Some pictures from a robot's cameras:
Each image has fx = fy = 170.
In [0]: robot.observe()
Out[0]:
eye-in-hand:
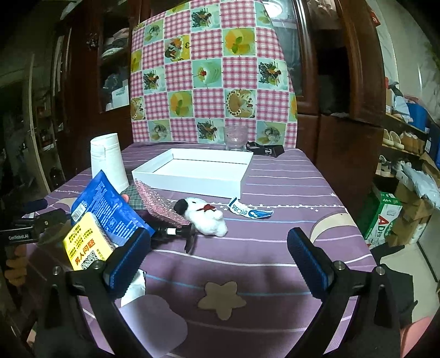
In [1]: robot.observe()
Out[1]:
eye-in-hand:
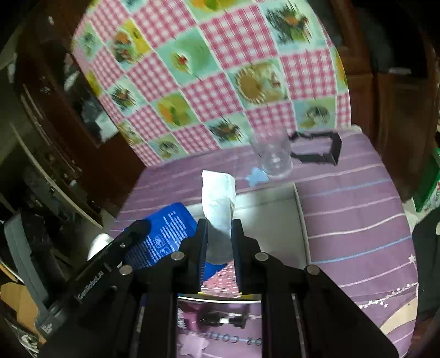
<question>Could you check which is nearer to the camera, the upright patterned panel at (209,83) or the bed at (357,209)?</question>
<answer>the bed</answer>
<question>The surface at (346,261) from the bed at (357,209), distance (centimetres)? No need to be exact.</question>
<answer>10 centimeters</answer>
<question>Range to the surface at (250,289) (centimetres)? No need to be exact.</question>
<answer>7 centimeters</answer>
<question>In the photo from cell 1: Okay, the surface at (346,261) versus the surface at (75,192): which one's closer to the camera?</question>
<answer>the surface at (346,261)</answer>
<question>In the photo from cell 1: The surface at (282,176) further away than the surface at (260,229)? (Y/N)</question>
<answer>Y</answer>
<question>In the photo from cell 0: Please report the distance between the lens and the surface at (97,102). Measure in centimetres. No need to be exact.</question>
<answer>75 centimeters</answer>
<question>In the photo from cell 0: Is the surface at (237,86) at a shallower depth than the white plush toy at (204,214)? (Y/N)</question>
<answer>N</answer>
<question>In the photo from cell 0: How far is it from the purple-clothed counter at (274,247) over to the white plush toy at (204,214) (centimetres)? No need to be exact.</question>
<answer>11 centimeters</answer>
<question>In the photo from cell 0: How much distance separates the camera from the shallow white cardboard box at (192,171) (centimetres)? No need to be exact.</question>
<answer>46 centimeters</answer>
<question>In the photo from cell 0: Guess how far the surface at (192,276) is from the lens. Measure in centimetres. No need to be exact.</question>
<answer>17 centimeters</answer>
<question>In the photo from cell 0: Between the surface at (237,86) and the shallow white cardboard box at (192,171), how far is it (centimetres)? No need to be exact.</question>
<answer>36 centimeters</answer>
